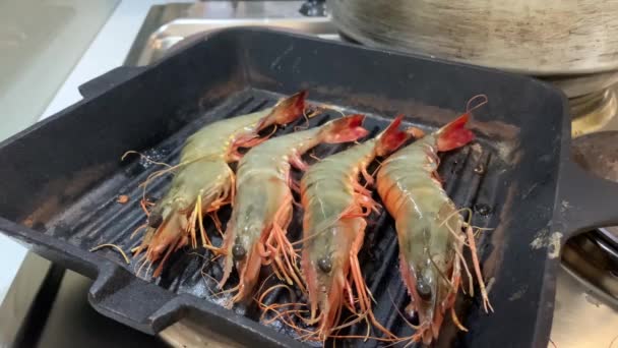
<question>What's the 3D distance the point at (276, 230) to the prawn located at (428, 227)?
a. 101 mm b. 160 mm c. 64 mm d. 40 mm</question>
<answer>a. 101 mm</answer>
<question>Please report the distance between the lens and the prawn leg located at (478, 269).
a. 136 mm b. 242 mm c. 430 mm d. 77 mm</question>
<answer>c. 430 mm</answer>
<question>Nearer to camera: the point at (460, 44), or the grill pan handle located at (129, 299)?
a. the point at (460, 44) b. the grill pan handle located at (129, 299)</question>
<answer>b. the grill pan handle located at (129, 299)</answer>
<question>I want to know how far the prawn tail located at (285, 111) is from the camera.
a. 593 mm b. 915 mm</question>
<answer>a. 593 mm</answer>
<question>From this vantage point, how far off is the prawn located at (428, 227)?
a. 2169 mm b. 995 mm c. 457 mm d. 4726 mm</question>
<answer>c. 457 mm</answer>
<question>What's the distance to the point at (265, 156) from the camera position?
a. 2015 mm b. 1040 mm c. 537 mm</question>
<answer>c. 537 mm</answer>
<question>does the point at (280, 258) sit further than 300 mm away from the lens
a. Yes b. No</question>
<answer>a. Yes</answer>
